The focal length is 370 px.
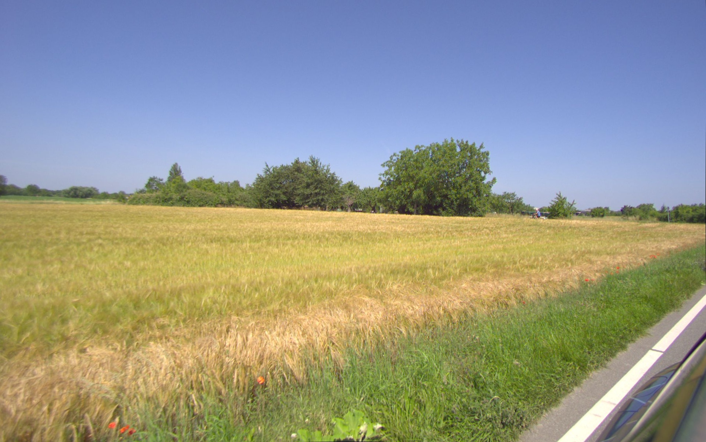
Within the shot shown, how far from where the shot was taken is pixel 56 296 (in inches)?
277

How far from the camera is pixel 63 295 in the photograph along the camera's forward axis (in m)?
7.06

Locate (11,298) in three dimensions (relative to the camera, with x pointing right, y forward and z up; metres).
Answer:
(-6.16, 6.67, -1.44)

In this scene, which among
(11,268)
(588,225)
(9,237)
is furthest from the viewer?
(588,225)

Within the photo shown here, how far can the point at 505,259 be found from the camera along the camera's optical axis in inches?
462

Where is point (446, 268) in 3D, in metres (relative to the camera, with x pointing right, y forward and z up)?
(2.57, 9.57, -1.30)

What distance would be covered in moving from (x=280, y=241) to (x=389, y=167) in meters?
37.0

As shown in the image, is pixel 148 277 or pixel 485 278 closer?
pixel 485 278

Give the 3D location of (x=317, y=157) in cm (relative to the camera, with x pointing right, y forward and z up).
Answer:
(-473, 5675, 883)

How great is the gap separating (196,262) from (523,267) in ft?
30.4

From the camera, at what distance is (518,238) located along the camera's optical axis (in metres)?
22.3

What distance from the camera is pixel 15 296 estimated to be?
22.0 feet

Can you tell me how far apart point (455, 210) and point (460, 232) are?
2426 cm

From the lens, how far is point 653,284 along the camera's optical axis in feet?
23.3

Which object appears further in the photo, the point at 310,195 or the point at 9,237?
the point at 310,195

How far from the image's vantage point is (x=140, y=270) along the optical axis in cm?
920

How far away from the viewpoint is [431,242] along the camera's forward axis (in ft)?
61.7

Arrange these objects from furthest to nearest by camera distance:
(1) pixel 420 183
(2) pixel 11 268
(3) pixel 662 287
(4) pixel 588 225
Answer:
(1) pixel 420 183
(4) pixel 588 225
(2) pixel 11 268
(3) pixel 662 287

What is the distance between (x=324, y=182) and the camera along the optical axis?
56.9m

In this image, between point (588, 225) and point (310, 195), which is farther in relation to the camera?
point (310, 195)

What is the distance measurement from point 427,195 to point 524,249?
31860mm

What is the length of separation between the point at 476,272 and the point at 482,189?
4047 centimetres

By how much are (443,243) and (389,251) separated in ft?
14.5
